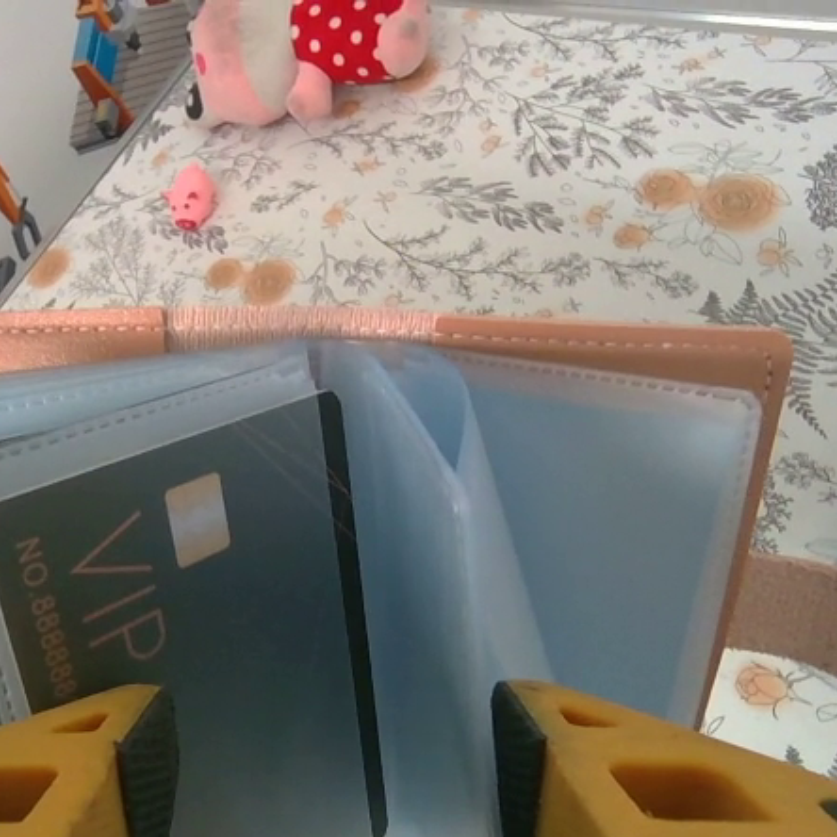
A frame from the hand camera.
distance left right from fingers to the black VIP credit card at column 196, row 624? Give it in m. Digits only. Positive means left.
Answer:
0.018
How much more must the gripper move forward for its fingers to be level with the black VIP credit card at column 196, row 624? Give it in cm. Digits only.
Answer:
1.1
